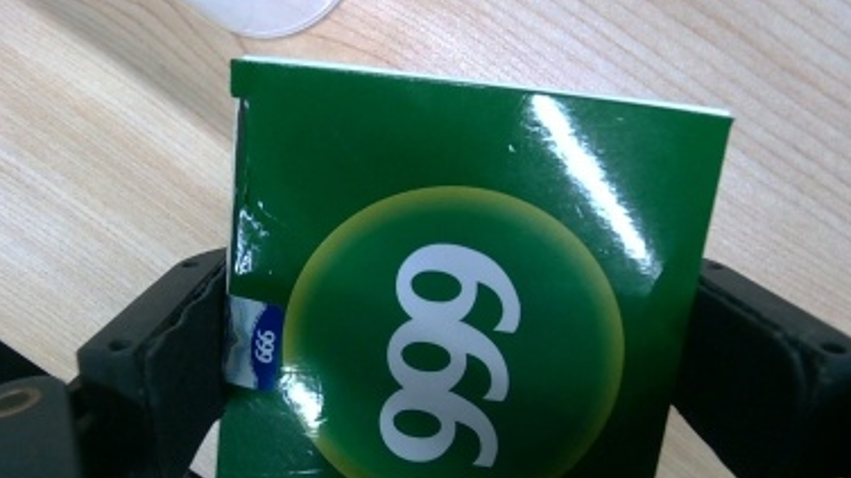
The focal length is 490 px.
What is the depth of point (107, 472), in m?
0.06
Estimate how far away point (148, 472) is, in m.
0.06
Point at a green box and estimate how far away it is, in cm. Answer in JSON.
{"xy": [469, 229], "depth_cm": 6.7}
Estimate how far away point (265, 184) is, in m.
0.07
